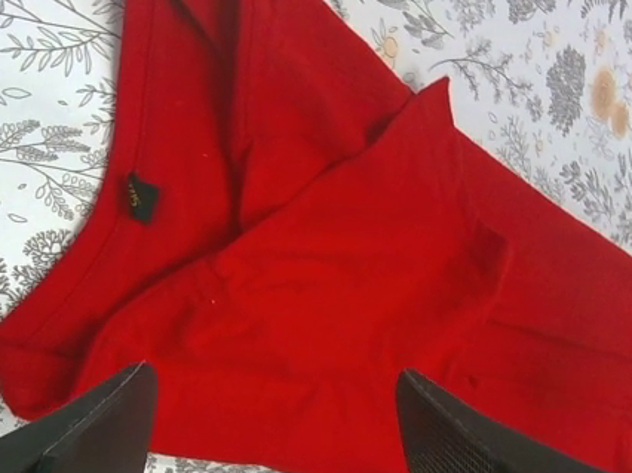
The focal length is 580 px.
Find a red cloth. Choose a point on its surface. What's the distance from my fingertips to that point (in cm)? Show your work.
Where the fingertips would meet: at (270, 378), depth: about 14.9 cm
Red cloth: at (333, 243), depth: about 29.4 cm
Ahead = object depth - fingertip depth = 29.4 - 14.9 = 14.5 cm
Right of the fingertips: about 3.0 cm
Down from the fingertips: about -5.0 cm
Total distance = sqrt(ahead^2 + right^2 + down^2) = sqrt(14.5^2 + 3.0^2 + (-5.0)^2) = 15.6 cm
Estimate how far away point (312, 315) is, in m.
0.30
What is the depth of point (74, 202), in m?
0.23
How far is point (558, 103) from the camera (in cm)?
42.7
